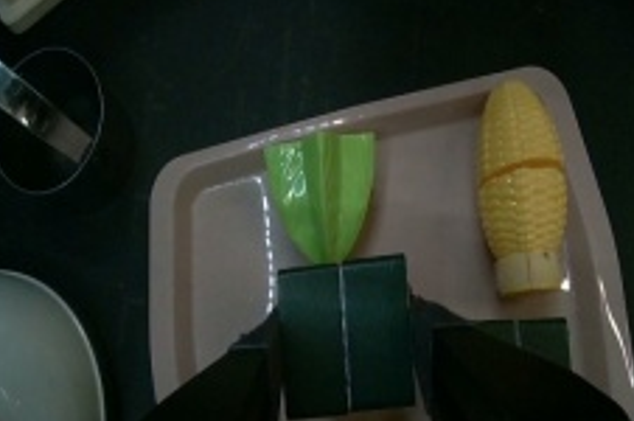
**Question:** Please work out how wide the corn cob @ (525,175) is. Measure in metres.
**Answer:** 0.041 m

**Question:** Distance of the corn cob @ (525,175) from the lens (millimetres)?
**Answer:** 210 mm

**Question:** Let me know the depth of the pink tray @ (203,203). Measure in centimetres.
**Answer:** 24.6 cm

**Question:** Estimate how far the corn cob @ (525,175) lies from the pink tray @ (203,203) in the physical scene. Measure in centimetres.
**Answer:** 16.9 cm

